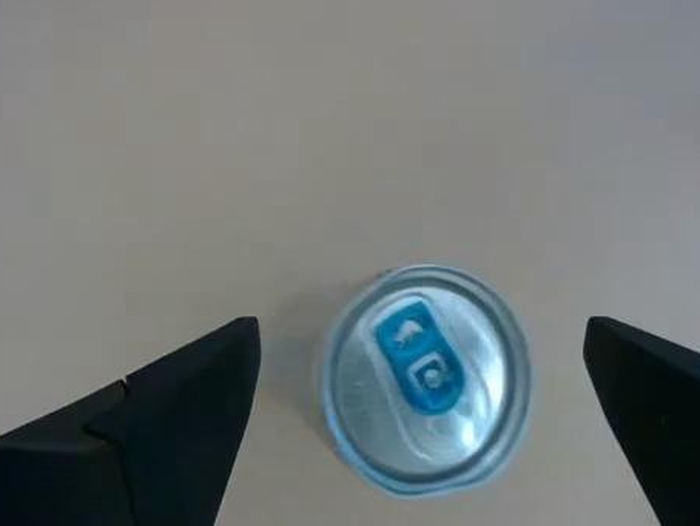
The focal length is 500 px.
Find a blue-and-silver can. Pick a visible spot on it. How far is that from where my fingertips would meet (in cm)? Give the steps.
Where the fingertips would meet: pixel (423, 341), depth ~ 11.0 cm
Blue-and-silver can: pixel (426, 364), depth ~ 10.9 cm
Forward = object depth - fingertip depth = 10.9 - 11.0 = -0.1 cm
Right of the fingertips ~ 0.1 cm
Down from the fingertips ~ 0.5 cm
Distance = sqrt(forward**2 + right**2 + down**2) = sqrt((-0.1)**2 + 0.1**2 + 0.5**2) = 0.5 cm
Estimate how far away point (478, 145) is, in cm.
28.3
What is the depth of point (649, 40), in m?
0.331
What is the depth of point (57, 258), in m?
0.216
